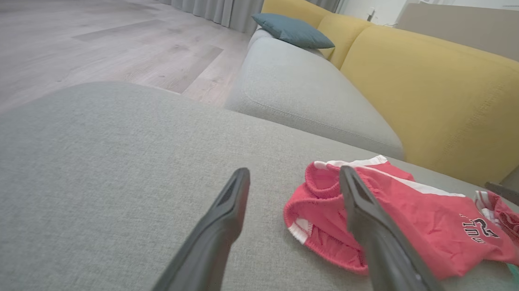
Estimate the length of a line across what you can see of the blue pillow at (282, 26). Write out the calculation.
Physical span ≈ 65.4 cm
Edge pixels: (252, 15), (333, 46)
Span in the image = √((333 - 252)² + (46 - 15)²) = 87 px
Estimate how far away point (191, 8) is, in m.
3.106
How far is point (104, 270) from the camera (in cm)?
14.7
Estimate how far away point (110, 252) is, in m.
0.157
